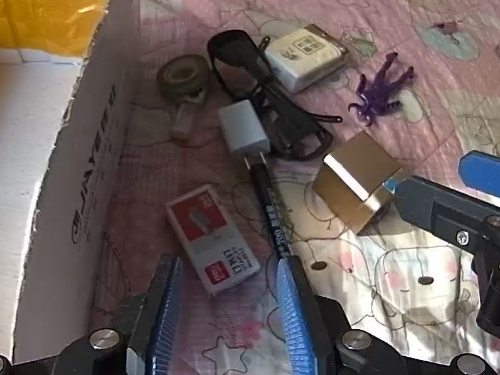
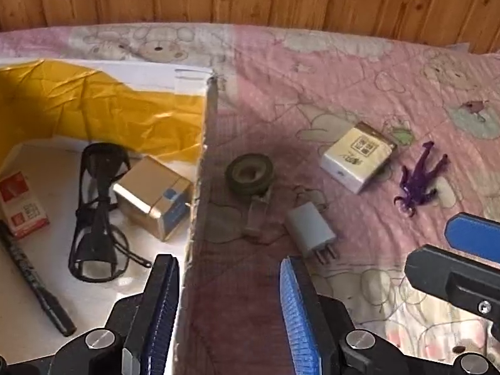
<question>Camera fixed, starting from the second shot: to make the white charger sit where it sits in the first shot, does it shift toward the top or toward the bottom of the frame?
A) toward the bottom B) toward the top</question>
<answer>B</answer>
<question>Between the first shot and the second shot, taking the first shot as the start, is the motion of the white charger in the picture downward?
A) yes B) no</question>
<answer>A</answer>
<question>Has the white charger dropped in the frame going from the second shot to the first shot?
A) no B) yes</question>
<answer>A</answer>
